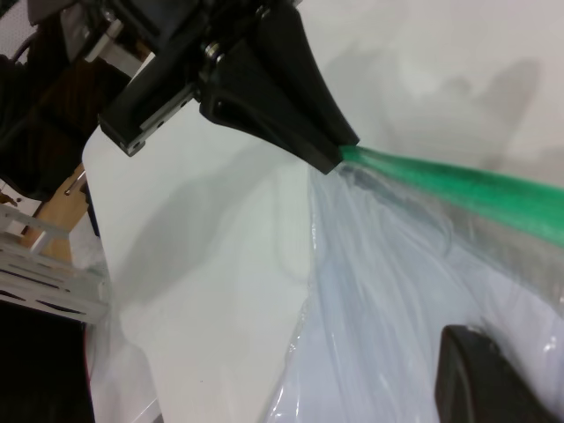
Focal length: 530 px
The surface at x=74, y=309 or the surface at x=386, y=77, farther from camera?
surface at x=74, y=309

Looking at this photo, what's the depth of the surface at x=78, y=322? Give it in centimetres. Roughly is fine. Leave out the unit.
124

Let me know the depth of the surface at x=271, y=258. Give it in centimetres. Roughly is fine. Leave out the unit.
46

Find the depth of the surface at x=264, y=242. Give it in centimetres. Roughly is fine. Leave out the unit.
47

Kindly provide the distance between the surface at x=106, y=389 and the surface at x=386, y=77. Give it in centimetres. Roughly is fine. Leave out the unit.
94

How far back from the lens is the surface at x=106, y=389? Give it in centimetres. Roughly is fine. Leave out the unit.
112

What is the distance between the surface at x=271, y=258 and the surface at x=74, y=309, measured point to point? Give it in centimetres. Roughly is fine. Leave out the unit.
90

